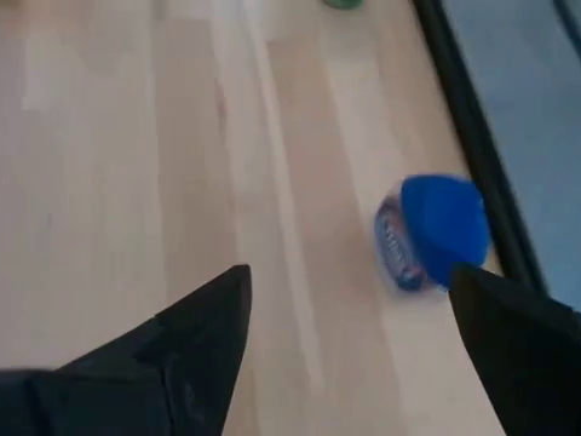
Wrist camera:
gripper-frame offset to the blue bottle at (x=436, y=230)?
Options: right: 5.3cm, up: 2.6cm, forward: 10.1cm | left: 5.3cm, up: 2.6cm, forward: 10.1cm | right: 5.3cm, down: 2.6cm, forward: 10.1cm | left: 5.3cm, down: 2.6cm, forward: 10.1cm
right: 5.3cm, down: 2.6cm, forward: 10.1cm
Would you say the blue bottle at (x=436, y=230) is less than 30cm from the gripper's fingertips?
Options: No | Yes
Yes
